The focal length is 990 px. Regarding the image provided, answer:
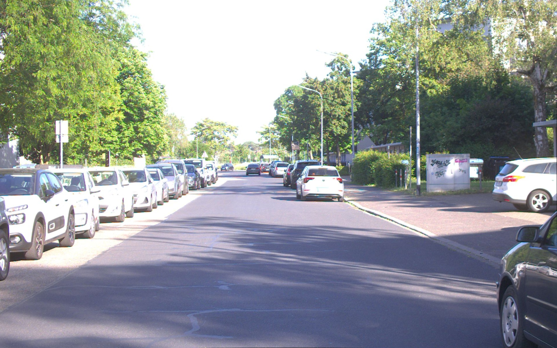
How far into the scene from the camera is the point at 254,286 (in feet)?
39.1

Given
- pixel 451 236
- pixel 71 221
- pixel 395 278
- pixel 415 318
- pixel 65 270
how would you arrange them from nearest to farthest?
pixel 415 318 < pixel 395 278 < pixel 65 270 < pixel 71 221 < pixel 451 236

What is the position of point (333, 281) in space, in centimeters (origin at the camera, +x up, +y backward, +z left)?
(-140, -1262, -72)

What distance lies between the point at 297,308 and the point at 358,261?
5.12m

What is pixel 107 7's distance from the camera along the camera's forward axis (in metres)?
38.9

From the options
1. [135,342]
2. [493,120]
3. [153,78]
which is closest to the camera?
[135,342]

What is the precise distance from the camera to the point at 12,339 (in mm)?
8531

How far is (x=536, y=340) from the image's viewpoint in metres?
7.29

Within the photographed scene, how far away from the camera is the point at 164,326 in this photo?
920 cm

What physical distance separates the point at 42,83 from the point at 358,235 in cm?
2397

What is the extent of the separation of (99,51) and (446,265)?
26229 mm

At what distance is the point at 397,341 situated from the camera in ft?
27.8

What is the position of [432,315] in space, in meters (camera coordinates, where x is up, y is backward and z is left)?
(-1.45, -9.97, -1.56)

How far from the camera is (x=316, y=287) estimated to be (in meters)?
12.0

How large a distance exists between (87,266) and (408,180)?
3546 cm

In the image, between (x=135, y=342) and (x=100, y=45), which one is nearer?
(x=135, y=342)

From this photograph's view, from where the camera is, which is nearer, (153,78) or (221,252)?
(221,252)

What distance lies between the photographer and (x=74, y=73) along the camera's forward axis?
3836 cm

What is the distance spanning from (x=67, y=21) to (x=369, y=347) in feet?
102

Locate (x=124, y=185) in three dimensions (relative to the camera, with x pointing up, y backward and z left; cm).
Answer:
(-41, -2722, 418)

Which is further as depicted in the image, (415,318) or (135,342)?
(415,318)

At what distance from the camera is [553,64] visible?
114 ft

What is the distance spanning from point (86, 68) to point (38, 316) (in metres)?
30.6
